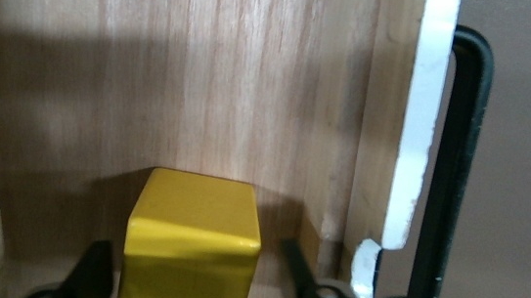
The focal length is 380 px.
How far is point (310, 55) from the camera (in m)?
0.168
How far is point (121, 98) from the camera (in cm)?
17.9
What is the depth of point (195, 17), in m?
0.168
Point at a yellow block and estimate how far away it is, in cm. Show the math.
Position in the image: (193, 243)
Edge pixels: (125, 244), (254, 268)
Size in pixels = sqrt((254 - 125)^2 + (268 - 244)^2) = 131 px
True size ≈ 4.8 cm
Distance = focal length * true size / size in pixels = 380 * 4.8 / 131 = 13.9 cm
